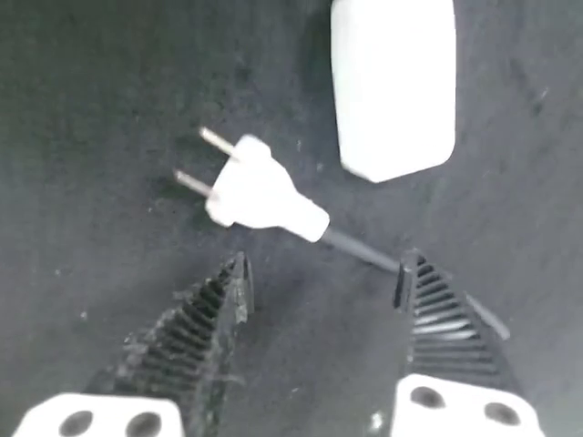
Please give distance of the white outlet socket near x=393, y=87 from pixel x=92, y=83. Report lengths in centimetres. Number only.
7.5

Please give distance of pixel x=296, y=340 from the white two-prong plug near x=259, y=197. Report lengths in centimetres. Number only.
6.4

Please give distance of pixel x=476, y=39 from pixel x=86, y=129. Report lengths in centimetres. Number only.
12.3

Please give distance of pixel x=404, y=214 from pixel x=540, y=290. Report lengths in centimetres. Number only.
10.8

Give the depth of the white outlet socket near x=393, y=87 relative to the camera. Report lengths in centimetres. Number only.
10.9

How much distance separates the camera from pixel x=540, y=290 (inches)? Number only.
8.3

